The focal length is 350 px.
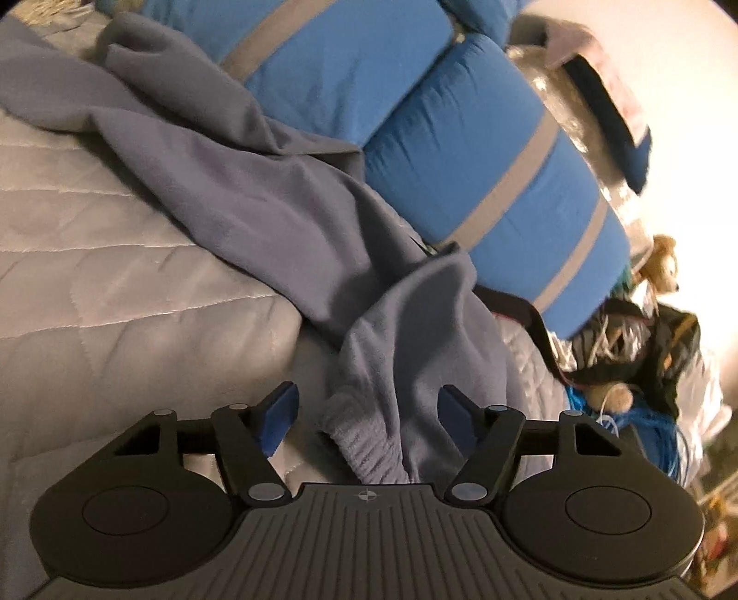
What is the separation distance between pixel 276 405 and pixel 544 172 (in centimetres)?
54.0

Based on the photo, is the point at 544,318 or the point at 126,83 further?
the point at 544,318

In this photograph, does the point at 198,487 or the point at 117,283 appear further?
the point at 117,283

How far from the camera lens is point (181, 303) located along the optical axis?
0.141 metres

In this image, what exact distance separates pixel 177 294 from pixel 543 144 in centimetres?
54.6

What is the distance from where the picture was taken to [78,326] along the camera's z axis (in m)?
0.097

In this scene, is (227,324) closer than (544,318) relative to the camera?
Yes

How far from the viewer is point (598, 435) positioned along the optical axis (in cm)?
7.3

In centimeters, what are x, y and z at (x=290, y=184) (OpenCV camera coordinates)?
(-5.4, -9.1, 23.1)

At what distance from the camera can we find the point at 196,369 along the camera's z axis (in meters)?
0.127

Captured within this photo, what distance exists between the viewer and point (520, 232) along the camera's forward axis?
19.77 inches

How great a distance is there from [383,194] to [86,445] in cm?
44.6

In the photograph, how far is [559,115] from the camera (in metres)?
0.523

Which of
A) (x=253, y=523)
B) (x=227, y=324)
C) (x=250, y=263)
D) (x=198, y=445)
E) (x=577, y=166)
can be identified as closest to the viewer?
(x=253, y=523)

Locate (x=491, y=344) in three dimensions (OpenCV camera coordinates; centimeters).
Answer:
(9.0, 2.4, 23.6)

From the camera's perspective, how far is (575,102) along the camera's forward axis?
19.77 inches

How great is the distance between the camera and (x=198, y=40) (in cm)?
27.9

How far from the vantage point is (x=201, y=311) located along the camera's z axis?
147 millimetres

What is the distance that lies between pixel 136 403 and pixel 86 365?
2.4 cm

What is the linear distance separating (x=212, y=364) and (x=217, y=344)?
0.011 m

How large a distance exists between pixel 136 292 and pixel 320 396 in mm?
102

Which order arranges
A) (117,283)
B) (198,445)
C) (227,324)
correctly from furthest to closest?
(227,324) > (117,283) > (198,445)

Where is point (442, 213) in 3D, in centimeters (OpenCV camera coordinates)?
(10.9, -14.1, 47.2)
